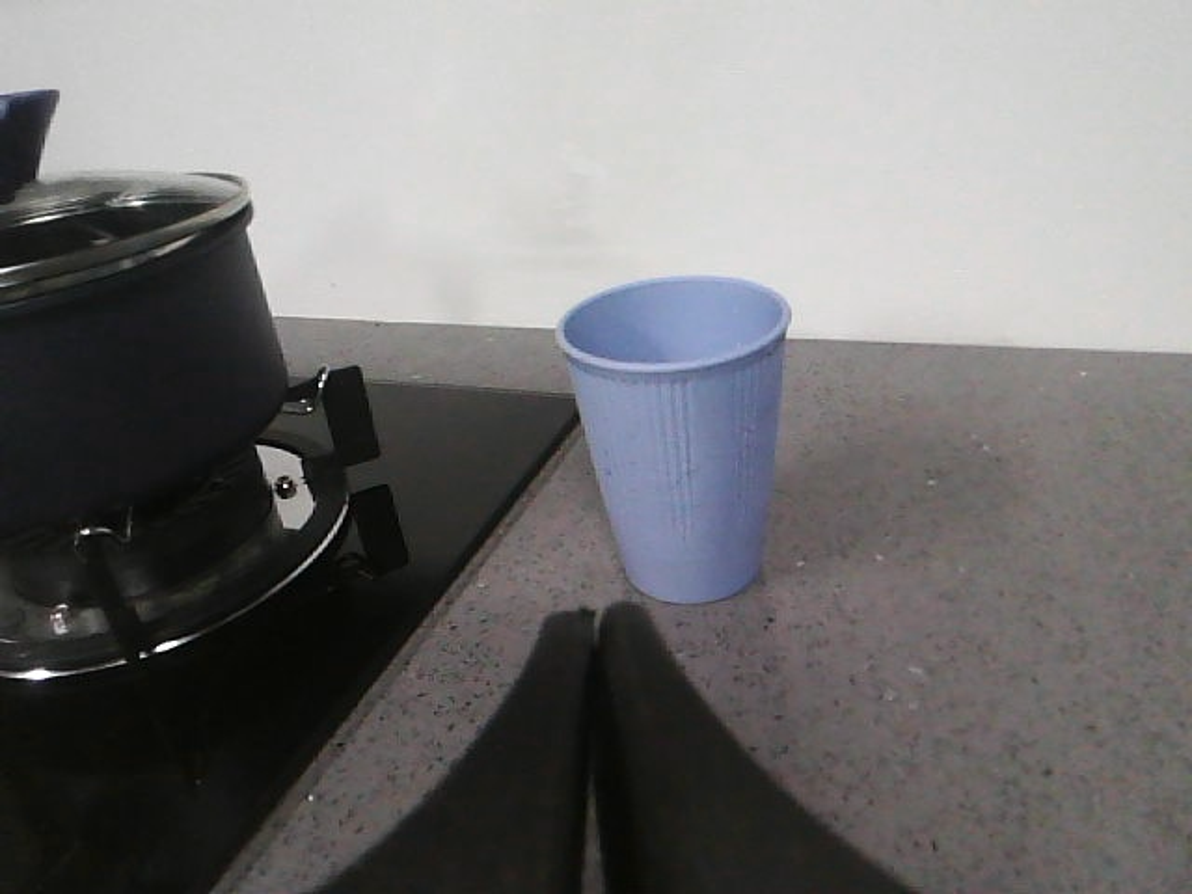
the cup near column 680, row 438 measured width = 65mm
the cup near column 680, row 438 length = 123mm
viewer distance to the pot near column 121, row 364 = 312mm
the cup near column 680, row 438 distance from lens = 295mm
